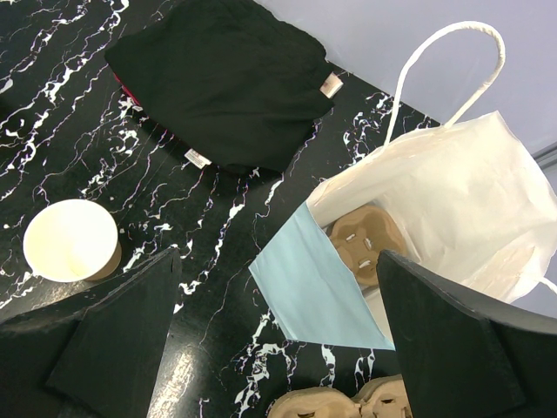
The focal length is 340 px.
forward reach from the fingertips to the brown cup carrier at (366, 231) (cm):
23.3
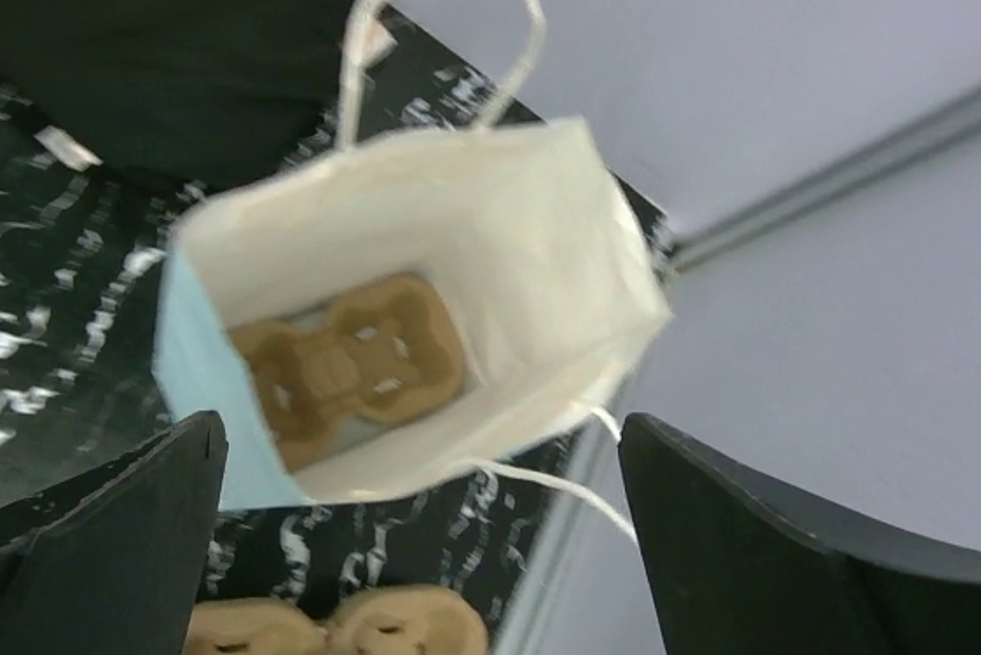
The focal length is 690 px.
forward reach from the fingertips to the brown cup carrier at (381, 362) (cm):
25.5
